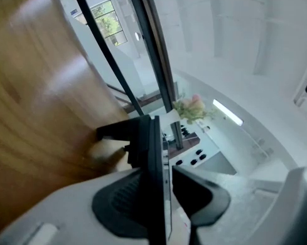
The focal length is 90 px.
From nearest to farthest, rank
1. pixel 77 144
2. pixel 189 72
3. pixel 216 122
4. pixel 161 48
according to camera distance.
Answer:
pixel 77 144 → pixel 161 48 → pixel 189 72 → pixel 216 122

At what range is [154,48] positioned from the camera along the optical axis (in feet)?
1.077

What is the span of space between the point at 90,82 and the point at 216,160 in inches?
142.00

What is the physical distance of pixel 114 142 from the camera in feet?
0.621

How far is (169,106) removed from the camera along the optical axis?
595mm

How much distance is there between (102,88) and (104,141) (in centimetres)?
18.0

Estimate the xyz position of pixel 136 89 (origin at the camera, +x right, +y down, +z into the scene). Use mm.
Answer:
(-414, -780, 2139)

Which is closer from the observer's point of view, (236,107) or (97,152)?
(97,152)

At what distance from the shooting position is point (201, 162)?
2794 mm

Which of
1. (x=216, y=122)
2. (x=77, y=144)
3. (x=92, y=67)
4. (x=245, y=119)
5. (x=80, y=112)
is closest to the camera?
(x=77, y=144)

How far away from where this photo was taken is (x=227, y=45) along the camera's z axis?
73.37 inches

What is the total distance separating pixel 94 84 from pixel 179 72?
118.03 inches

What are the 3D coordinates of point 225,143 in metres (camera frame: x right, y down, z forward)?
(2.495, 0.737, 2.812)

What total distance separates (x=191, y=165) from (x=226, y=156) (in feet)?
4.081

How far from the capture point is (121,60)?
58.65 inches

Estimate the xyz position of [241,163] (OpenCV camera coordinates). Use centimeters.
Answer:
(283.9, 134.7, 226.8)

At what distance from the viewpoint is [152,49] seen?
0.330m

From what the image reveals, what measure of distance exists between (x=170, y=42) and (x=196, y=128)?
4359 mm

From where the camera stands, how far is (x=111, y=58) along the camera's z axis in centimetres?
30.5

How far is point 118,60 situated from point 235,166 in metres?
4.206

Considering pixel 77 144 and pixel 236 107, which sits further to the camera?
pixel 236 107

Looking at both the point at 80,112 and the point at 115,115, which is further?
the point at 115,115

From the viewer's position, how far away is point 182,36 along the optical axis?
2.979m
